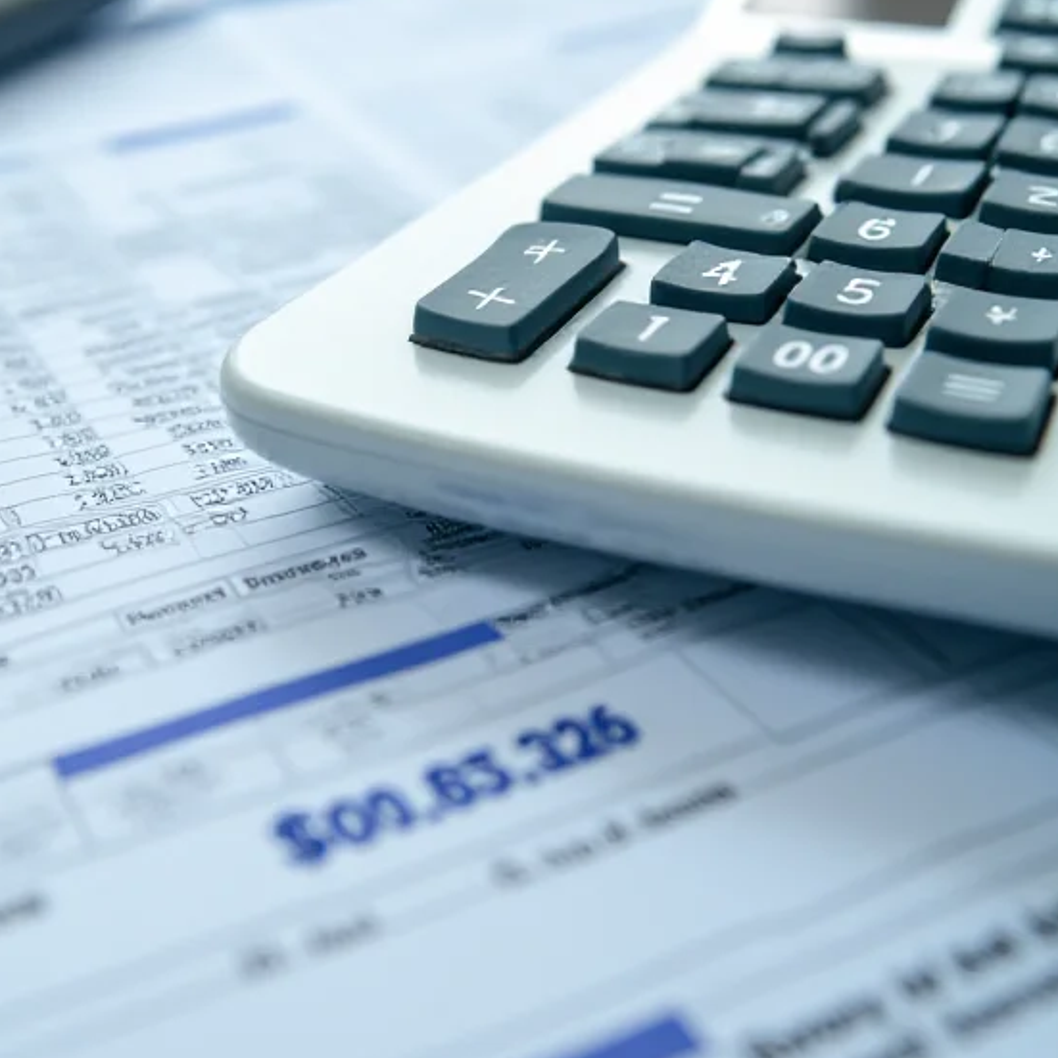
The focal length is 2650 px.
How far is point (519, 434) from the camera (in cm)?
22.4
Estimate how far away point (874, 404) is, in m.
0.224
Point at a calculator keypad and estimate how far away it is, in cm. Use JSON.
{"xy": [870, 258], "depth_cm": 24.5}
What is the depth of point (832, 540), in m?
0.212
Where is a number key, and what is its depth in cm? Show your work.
Location: (809, 373)
Edges: (732, 369), (886, 375)
Size in pixels = sqrt((886 - 732)^2 + (375 - 369)^2) = 154 px
Actual size ≈ 1.3 cm
Distance from the camera = focal length * actual size / size in pixels = 2650 * 1.3 / 154 = 22.4 cm
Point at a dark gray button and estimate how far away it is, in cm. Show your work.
Location: (684, 212)
Edges: (546, 198), (815, 225)
Size in pixels = sqrt((815 - 546)^2 + (225 - 198)^2) = 270 px
Actual size ≈ 2.6 cm
Distance from the camera = focal length * actual size / size in pixels = 2650 * 2.6 / 270 = 25.5 cm
